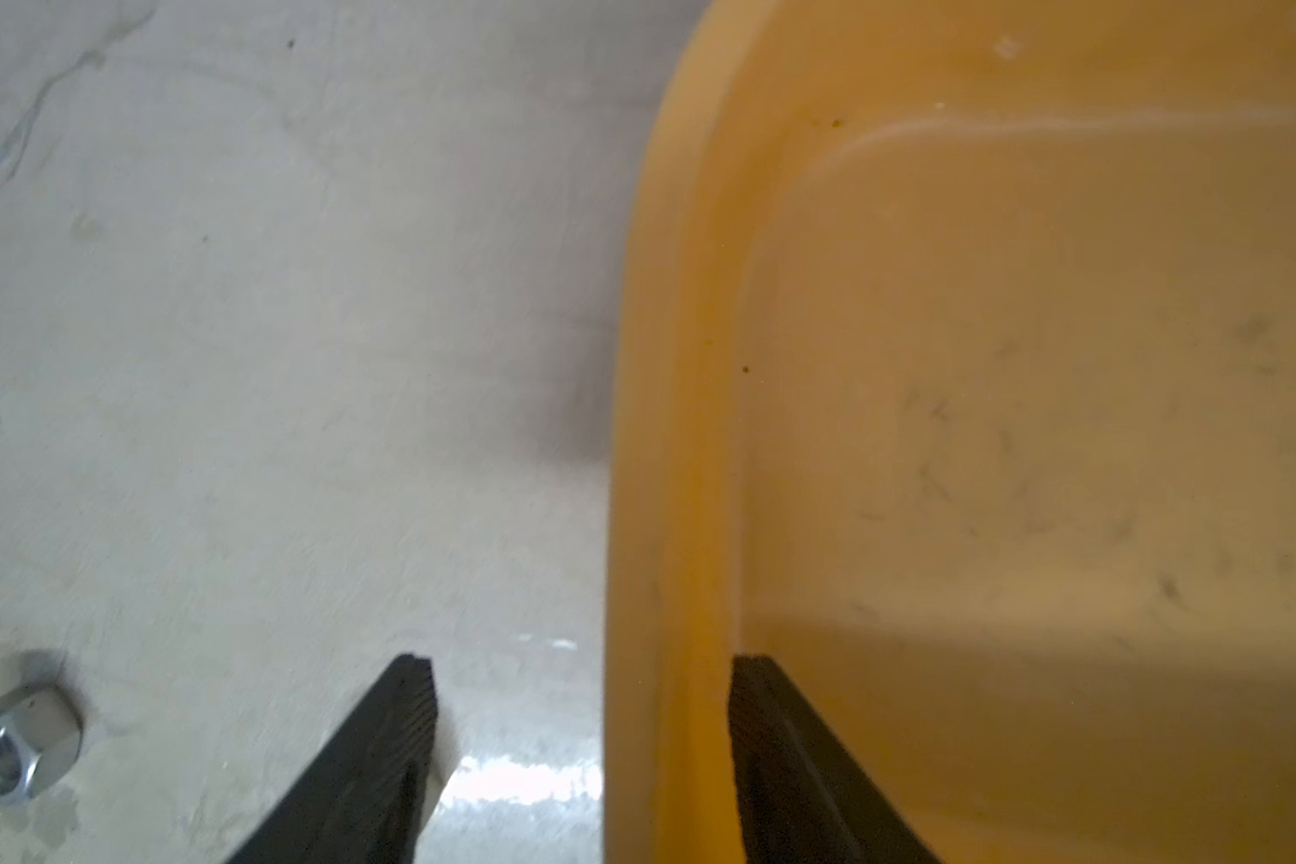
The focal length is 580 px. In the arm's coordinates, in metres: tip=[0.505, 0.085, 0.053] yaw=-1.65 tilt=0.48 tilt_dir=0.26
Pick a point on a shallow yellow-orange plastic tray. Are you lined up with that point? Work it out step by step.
Shallow yellow-orange plastic tray: at (1016, 418)
Spot straight below the gripper: (611, 608)
Offset right in the picture ~ 0.080 m
Offset up in the picture ~ 0.041 m
Picture right, in the arm's axes = (cos(yaw), sin(yaw)) = (cos(-1.65), sin(-1.65)) = (-0.079, -0.997)
Picture up, in the arm's axes = (-sin(yaw), cos(yaw)) = (0.997, -0.079)
Move = offset right * picture right + offset up * picture up = 0.080 * (-0.079, -0.997) + 0.041 * (0.997, -0.079) = (0.035, -0.083) m
Target = tip + move = (0.505, 0.085) + (0.035, -0.083) = (0.540, 0.002) m
Distance to move = sqrt(0.035**2 + (-0.083)**2) = 0.090 m
Lined up (within 0.02 m)? 0.090 >= 0.02, so no
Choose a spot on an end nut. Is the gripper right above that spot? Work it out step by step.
End nut: at (21, 740)
Spot straight below the gripper: (611, 608)
Offset right in the picture ~ -0.152 m
Offset up in the picture ~ -0.041 m
Picture right, in the arm's axes = (cos(yaw), sin(yaw)) = (cos(-1.65), sin(-1.65)) = (-0.079, -0.997)
Picture up, in the arm's axes = (-sin(yaw), cos(yaw)) = (0.997, -0.079)
Move = offset right * picture right + offset up * picture up = -0.152 * (-0.079, -0.997) + (-0.041) * (0.997, -0.079) = (-0.029, 0.155) m
Target = tip + move = (0.505, 0.085) + (-0.029, 0.155) = (0.476, 0.240) m
Distance to move = sqrt((-0.029)**2 + 0.155**2) = 0.158 m
Lined up (within 0.02 m)? 0.158 >= 0.02, so no
